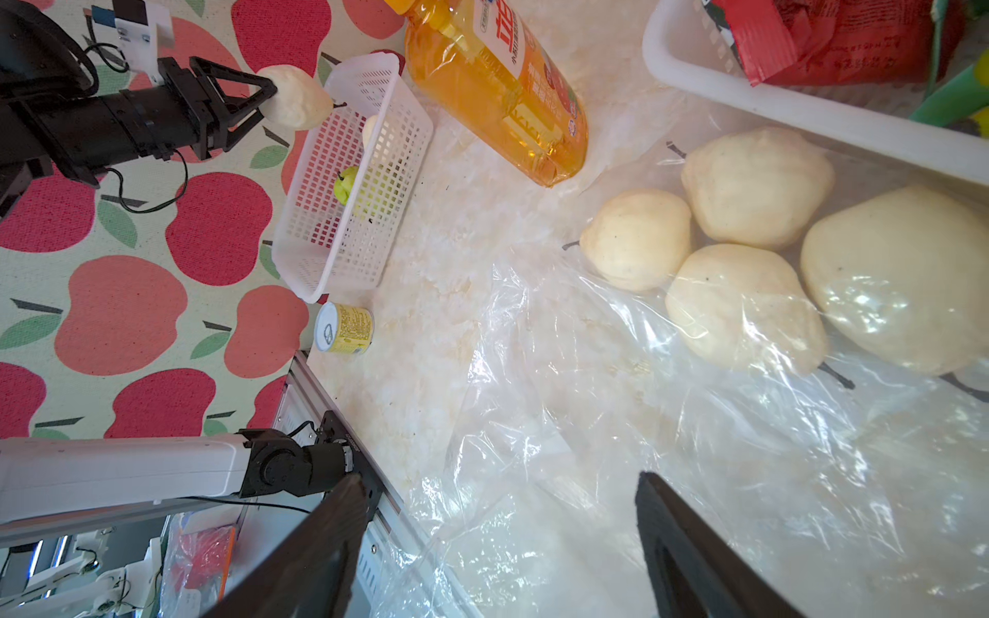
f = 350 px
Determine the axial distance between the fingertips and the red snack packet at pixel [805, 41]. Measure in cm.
13.6
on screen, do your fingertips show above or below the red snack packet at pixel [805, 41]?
below
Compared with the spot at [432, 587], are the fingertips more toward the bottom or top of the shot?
top
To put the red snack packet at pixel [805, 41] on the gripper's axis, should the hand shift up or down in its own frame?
up
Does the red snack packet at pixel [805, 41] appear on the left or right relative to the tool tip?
right
